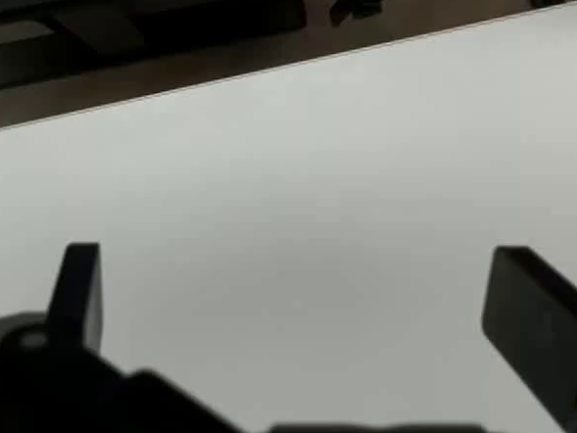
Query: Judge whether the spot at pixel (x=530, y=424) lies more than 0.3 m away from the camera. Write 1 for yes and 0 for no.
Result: 1
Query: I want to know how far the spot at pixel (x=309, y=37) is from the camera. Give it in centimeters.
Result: 129.9 cm
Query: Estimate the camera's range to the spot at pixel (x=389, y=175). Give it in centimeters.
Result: 53.8 cm
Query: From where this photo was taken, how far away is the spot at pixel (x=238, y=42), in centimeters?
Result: 127.1 cm
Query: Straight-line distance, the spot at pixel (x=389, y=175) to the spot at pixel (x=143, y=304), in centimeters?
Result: 20.3 cm
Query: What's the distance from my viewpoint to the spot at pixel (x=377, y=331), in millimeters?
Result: 550 mm
